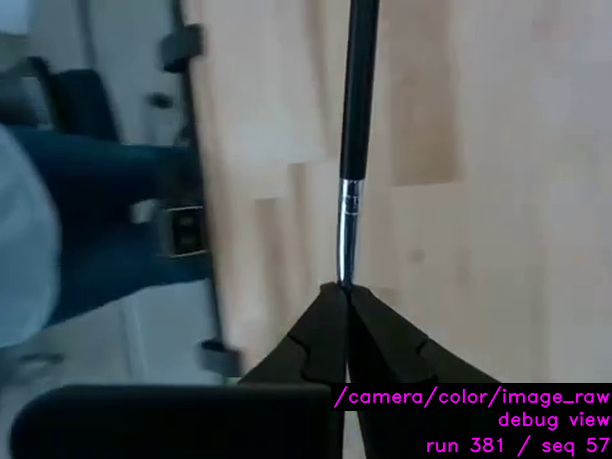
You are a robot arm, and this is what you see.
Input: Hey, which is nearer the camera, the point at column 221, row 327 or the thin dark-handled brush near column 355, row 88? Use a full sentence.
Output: Checking the point at column 221, row 327 against the thin dark-handled brush near column 355, row 88, the one with less depth is the thin dark-handled brush near column 355, row 88.
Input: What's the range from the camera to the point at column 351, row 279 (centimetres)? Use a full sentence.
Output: The point at column 351, row 279 is at a depth of 10.5 cm.
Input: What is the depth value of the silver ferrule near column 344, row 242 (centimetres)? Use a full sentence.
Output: The depth of the silver ferrule near column 344, row 242 is 10.2 cm.
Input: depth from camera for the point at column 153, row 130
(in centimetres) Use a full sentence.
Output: From where the picture was taken, the point at column 153, row 130 is about 170.1 cm away.
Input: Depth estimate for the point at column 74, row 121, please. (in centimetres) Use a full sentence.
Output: The point at column 74, row 121 sits 101.4 cm from the camera.
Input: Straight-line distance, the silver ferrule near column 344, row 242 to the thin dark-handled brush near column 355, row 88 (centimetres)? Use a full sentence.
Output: The actual distance between the silver ferrule near column 344, row 242 and the thin dark-handled brush near column 355, row 88 is close to 3.6 cm.
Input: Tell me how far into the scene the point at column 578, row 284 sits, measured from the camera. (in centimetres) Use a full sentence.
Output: Measured from the camera, the point at column 578, row 284 is 23.9 cm away.
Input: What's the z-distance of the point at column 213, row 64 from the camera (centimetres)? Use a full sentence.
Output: The range from the camera to the point at column 213, row 64 is 37.0 cm.
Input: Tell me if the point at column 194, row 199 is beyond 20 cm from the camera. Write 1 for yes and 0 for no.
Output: 1
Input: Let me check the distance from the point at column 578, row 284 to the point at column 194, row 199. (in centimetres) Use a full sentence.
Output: From the point at column 578, row 284 to the point at column 194, row 199 it is 30.7 cm.
